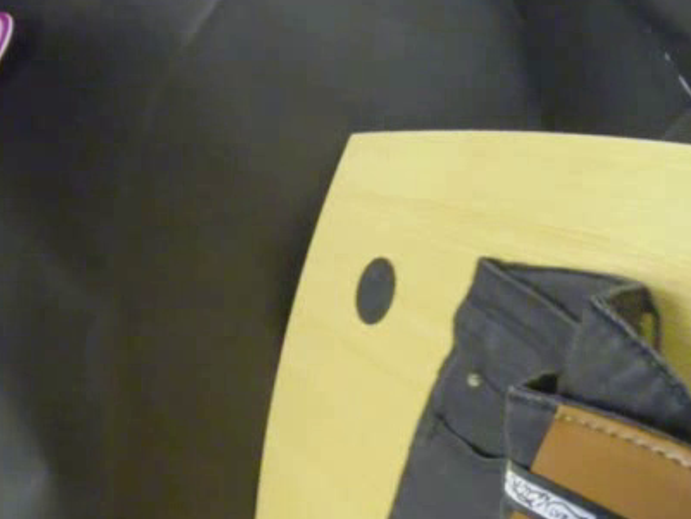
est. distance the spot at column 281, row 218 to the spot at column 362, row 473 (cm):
27.4
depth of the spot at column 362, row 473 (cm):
40.2
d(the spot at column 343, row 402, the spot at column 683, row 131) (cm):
70.1
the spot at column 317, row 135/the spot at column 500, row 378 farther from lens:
spot at column 317, row 135
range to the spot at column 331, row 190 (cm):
54.7
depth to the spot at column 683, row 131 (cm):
74.1
